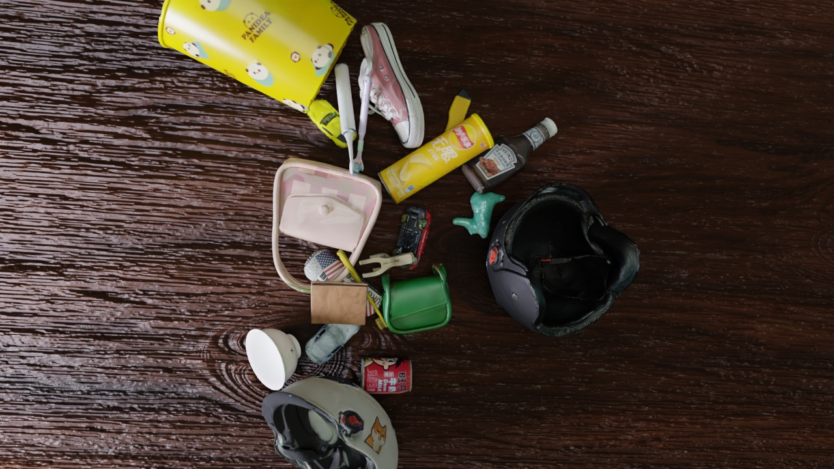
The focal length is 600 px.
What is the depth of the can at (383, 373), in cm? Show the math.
Edges: (361, 375), (412, 375)
Real size ≈ 9.6 cm
Apparent size = 412 - 361 = 51 px
Depth = focal length * real size / apparent size = 600 * 9.6 / 51 = 112.9 cm
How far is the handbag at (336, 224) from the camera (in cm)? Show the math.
Edges: (309, 160), (309, 293)
Real size ≈ 24.1 cm
Apparent size = 293 - 160 = 133 px
Depth = focal length * real size / apparent size = 600 * 24.1 / 133 = 108.7 cm
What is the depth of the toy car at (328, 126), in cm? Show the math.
Edges: (308, 107), (347, 146)
Real size ≈ 10.2 cm
Apparent size = sqrt((347 - 308)^2 + (146 - 107)^2) = 55 px
Depth = focal length * real size / apparent size = 600 * 10.2 / 55 = 111.3 cm
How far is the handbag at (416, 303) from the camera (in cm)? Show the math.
Edges: (382, 305), (451, 304)
Real size ≈ 12.9 cm
Apparent size = sqrt((451 - 382)^2 + (305 - 304)^2) = 69 px
Depth = focal length * real size / apparent size = 600 * 12.9 / 69 = 112.2 cm
